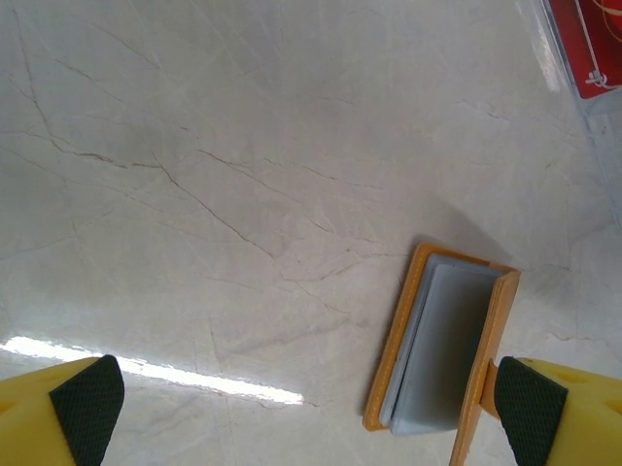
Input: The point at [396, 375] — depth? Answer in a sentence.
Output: The z-distance from the camera to the point at [396, 375] is 20.0 cm.
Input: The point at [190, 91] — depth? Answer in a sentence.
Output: The z-distance from the camera to the point at [190, 91] is 14.5 cm.
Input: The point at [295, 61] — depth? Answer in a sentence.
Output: The z-distance from the camera to the point at [295, 61] is 15.9 cm.
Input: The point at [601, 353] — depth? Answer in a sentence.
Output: The z-distance from the camera to the point at [601, 353] is 28.9 cm.
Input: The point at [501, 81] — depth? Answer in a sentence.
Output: The z-distance from the camera to the point at [501, 81] is 20.4 cm.
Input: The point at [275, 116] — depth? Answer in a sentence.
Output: The z-distance from the camera to the point at [275, 116] is 16.0 cm.
